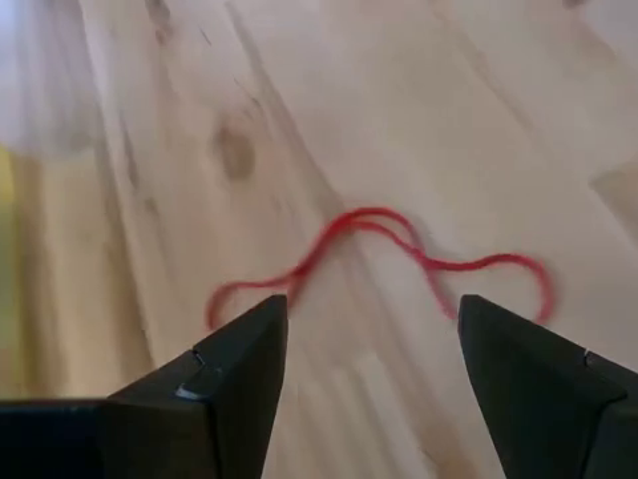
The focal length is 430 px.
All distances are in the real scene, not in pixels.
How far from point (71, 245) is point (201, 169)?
76mm

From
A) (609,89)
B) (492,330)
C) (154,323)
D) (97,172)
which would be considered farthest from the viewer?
(97,172)

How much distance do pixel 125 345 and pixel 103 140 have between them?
11.5cm

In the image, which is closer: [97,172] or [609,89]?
[609,89]

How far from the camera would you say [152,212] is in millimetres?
206

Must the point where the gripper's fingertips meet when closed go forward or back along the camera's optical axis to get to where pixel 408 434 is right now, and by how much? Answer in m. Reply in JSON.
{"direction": "forward", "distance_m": 0.027}

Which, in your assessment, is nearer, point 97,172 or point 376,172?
point 376,172

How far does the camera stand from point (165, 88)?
233 mm

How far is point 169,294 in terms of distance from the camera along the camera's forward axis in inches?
7.33

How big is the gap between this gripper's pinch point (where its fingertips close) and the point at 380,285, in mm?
48

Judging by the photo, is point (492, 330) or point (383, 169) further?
point (383, 169)

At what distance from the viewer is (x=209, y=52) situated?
232 millimetres

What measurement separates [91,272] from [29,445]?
0.622ft

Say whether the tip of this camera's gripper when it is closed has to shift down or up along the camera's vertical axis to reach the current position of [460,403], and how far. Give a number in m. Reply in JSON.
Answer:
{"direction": "down", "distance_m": 0.032}

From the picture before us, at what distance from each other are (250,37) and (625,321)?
0.682 feet

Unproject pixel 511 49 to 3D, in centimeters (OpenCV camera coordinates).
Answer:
(7.9, -7.8, 17.2)

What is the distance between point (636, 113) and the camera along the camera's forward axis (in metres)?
0.15

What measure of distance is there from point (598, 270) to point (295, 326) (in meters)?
0.10

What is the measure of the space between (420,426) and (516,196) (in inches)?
3.38

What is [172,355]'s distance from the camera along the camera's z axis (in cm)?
17.6

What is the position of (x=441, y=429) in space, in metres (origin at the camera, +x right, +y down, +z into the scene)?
(0.039, 0.060, 0.133)

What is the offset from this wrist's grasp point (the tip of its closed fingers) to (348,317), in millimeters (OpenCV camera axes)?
(-5, 8, 47)

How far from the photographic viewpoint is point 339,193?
17.5cm

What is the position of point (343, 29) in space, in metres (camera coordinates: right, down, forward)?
(0.012, -0.100, 0.206)

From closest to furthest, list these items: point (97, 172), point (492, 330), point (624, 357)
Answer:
point (492, 330) → point (624, 357) → point (97, 172)

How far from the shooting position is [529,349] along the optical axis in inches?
2.88

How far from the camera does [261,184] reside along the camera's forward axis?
0.625 feet
